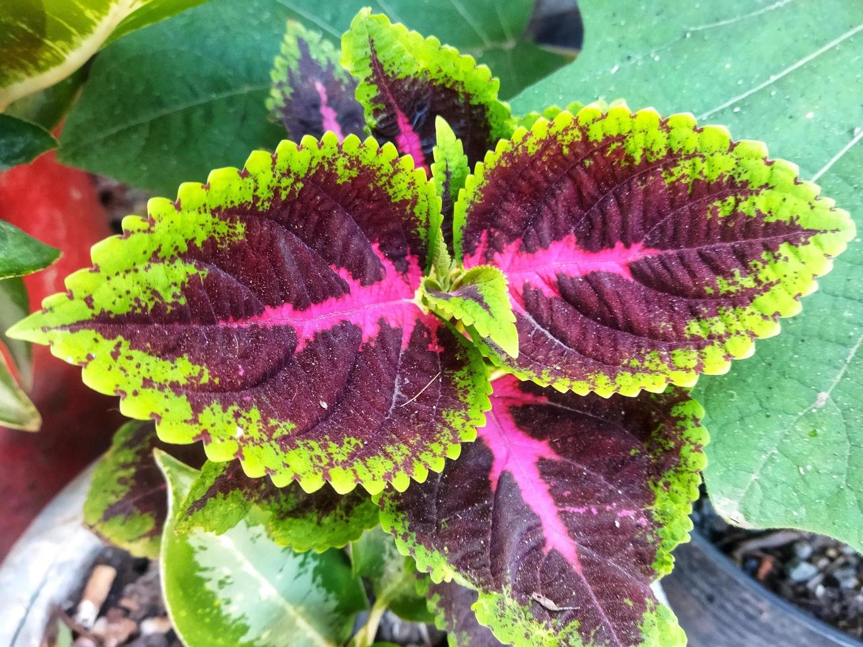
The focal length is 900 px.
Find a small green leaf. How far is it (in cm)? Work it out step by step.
Location: (280, 508)
Opposite edges: (187, 496), (377, 521)
Size in the image = sqrt((377 - 187)^2 + (521 - 496)^2) = 192 px
Actual size ≈ 3.8 cm
Distance = focal length * actual size / size in the image = 900 * 3.8 / 192 = 17.8 cm
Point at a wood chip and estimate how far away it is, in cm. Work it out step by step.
Location: (95, 594)
Opposite edges: (81, 625), (107, 564)
Size in the image = sqrt((107 - 81)^2 + (625 - 564)^2) = 66 px
Actual size ≈ 1.8 cm
Distance = focal length * actual size / size in the image = 900 * 1.8 / 66 = 24.5 cm
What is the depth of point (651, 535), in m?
0.17
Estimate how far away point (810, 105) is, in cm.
19.8
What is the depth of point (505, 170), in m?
0.16
